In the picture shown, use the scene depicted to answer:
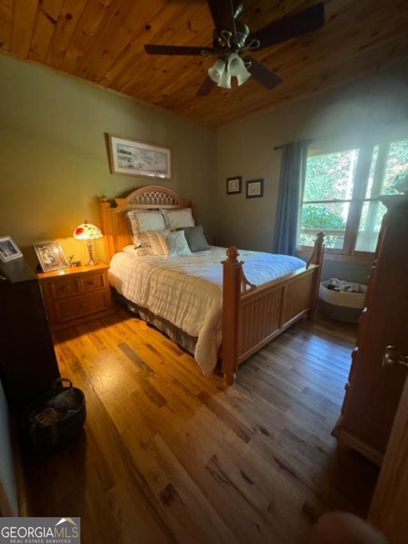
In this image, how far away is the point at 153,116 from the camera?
313 centimetres

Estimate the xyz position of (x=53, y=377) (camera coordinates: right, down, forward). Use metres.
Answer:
(-0.95, 0.67, 1.39)

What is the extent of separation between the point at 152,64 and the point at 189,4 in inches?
32.1

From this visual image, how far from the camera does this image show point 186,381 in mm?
1714

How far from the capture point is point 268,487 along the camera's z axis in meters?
1.06

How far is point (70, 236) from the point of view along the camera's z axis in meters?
2.68

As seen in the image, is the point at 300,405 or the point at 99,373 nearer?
the point at 300,405

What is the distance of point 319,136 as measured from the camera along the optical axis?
278 cm

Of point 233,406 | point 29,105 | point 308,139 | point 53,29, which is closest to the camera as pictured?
point 233,406

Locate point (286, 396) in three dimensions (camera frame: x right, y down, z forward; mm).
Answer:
(595, 900, 1576)

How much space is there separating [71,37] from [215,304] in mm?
2567

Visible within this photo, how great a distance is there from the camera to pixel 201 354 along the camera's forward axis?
1.65m

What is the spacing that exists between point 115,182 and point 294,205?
2.48 metres

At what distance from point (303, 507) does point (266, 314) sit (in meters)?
1.19

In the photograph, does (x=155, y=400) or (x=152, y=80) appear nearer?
(x=155, y=400)

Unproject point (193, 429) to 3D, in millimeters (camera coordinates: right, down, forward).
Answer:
(-65, 968, 1345)

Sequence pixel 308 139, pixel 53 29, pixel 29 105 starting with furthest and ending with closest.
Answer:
1. pixel 308 139
2. pixel 29 105
3. pixel 53 29

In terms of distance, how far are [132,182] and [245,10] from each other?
2086 millimetres

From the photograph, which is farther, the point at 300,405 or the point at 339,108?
the point at 339,108

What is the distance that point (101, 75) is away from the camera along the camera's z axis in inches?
94.5

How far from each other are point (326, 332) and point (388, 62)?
283 cm

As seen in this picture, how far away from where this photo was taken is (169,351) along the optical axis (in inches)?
81.8

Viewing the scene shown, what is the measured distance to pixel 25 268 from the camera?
156 centimetres
